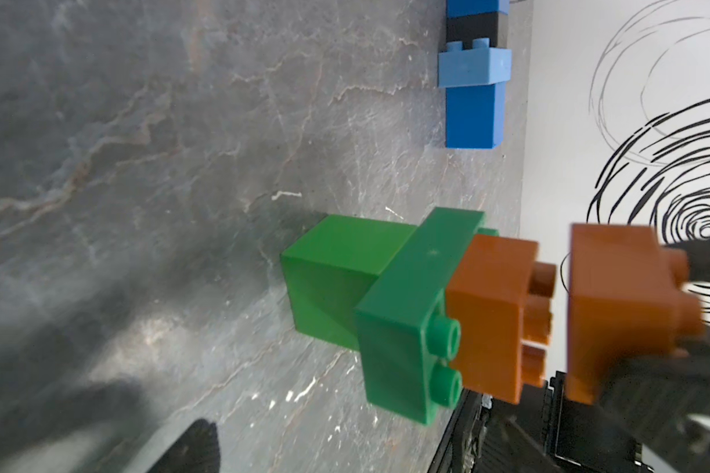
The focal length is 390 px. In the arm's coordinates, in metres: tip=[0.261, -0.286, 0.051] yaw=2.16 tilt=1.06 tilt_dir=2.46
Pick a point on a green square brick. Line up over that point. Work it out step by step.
Green square brick: pixel (335, 261)
Going straight down, the gripper lands at: (225, 379)
Offset right in the image ≈ 0.029 m
Offset up in the image ≈ 0.029 m
Image right, in the arm's axes = (cos(yaw), sin(yaw)) = (cos(2.16), sin(2.16)) = (-0.556, 0.831)
Image up, in the arm's axes = (-sin(yaw), cos(yaw)) = (-0.831, -0.556)
Move = offset right × image right + offset up × image up = 0.029 × (-0.556, 0.831) + 0.029 × (-0.831, -0.556) = (-0.040, 0.008) m
Target = tip + move = (0.261, -0.286) + (-0.040, 0.008) = (0.221, -0.278) m
Length of the move = √((-0.040)² + 0.008²) = 0.041 m
Lined up to begin with (within 0.02 m)? 0.041 ≥ 0.02, so no
